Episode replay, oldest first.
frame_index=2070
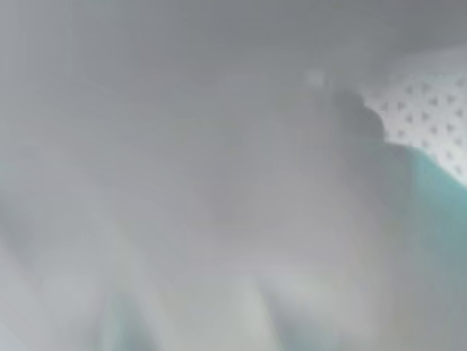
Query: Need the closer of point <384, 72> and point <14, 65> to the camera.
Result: Point <14, 65>
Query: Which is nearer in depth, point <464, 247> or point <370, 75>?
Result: Point <464, 247>
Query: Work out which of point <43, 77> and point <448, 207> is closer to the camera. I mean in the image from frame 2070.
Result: Point <448, 207>
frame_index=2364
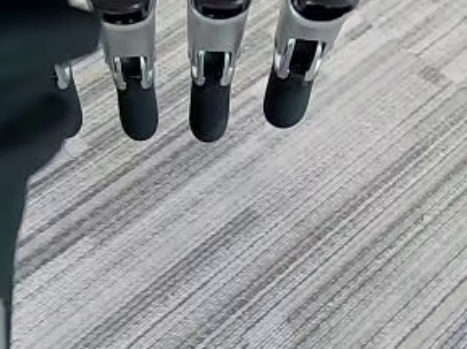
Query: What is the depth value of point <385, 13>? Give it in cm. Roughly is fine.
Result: Roughly 80 cm
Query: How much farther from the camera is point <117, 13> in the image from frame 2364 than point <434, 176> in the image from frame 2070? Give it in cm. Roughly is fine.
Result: 6 cm
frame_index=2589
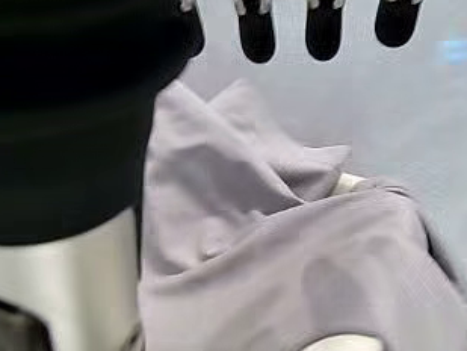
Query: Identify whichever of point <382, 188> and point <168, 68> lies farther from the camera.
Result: Point <382, 188>
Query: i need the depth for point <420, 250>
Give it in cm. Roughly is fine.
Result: Roughly 21 cm
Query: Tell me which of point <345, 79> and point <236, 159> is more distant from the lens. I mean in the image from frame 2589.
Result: Point <345, 79>
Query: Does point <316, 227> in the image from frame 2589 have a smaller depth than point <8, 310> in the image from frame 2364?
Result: No
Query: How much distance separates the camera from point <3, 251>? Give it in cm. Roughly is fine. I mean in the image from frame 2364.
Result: Roughly 7 cm
